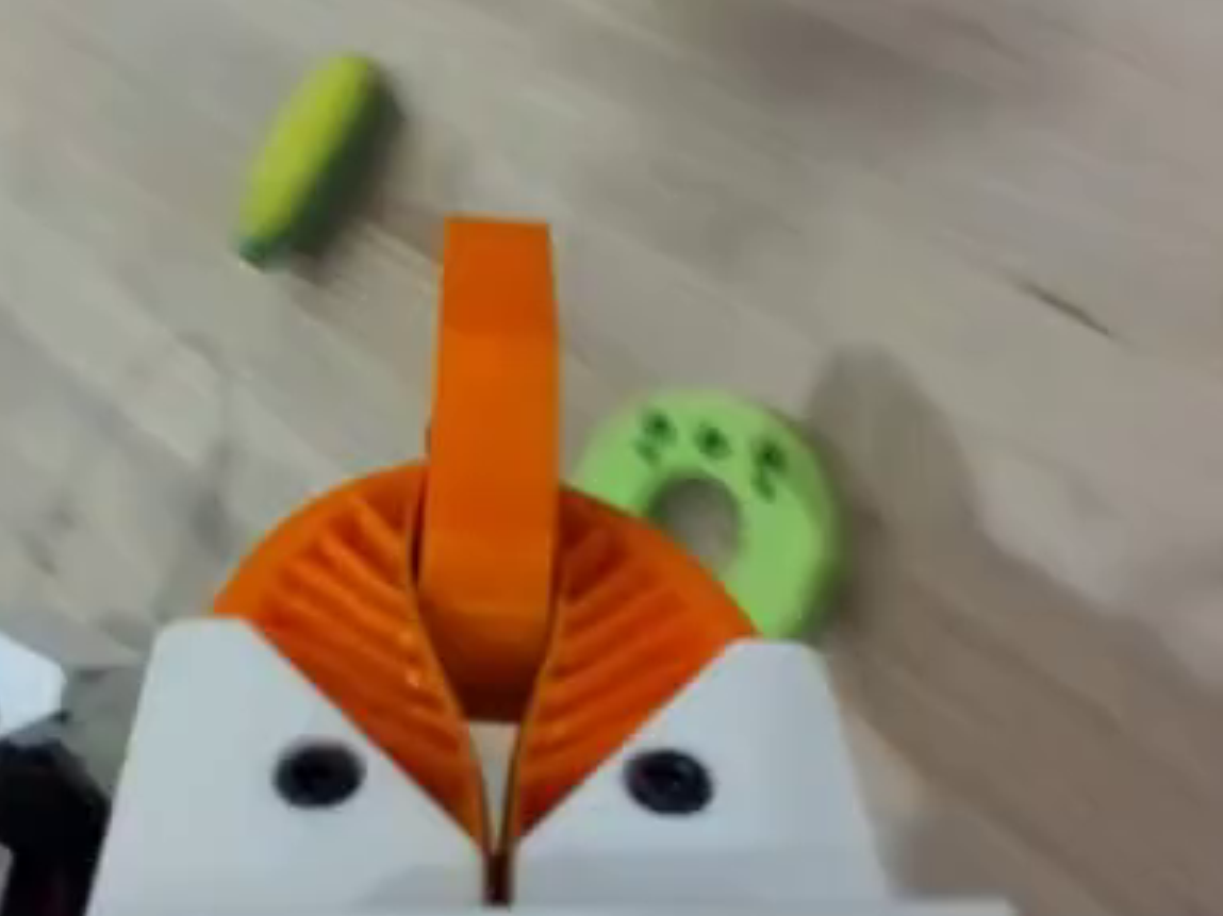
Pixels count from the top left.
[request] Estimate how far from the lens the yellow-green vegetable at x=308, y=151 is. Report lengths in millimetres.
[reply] 461 millimetres.
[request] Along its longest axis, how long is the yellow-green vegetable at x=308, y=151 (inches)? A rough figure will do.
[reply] 3 inches.
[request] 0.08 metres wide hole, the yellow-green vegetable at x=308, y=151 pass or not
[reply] Yes.
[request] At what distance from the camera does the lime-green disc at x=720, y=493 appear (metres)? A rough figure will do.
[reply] 0.39 metres.
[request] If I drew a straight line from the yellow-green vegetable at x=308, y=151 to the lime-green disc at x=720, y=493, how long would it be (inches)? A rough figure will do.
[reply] 8 inches.
